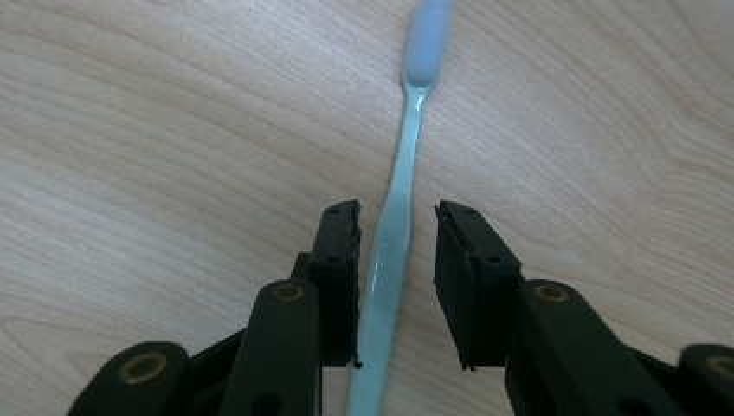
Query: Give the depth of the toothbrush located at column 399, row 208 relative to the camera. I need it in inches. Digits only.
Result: 5.3
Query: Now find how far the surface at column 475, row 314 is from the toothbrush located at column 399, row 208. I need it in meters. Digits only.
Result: 0.063
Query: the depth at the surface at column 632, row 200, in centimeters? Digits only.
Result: 13.7
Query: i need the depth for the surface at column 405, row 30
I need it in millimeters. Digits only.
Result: 126
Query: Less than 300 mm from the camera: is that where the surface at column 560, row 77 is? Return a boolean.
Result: true
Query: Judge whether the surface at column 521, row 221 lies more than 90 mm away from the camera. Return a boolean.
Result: true
